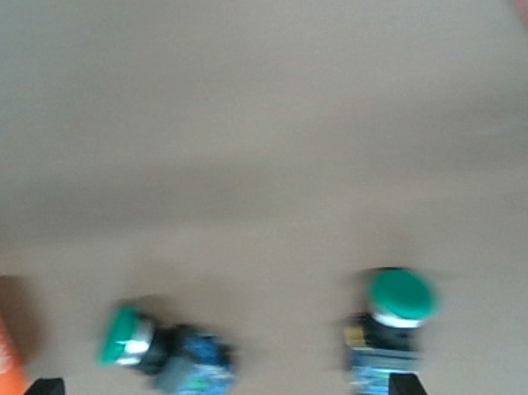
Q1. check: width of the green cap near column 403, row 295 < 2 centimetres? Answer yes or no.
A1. no

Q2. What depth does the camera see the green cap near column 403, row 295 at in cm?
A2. 31.0 centimetres

